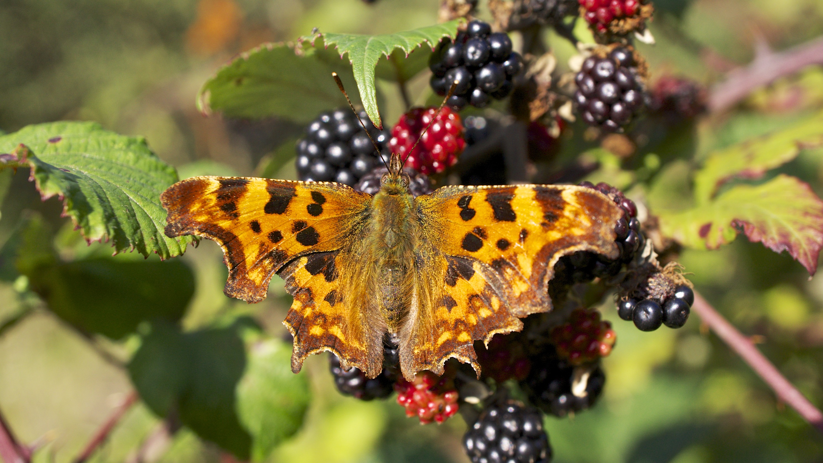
(1) Checking: how far is the green serrated leaf at 278,83 from my camera right now? (Unit: centimetres) No need to be exact.
Solution: 9
(2) Less than 20 centimetres between the lens and the comma butterfly?
Solution: yes
(3) From this vantage point, how far off is the point at 553,214? (Unit: centimetres) No need to be exact.
Solution: 7
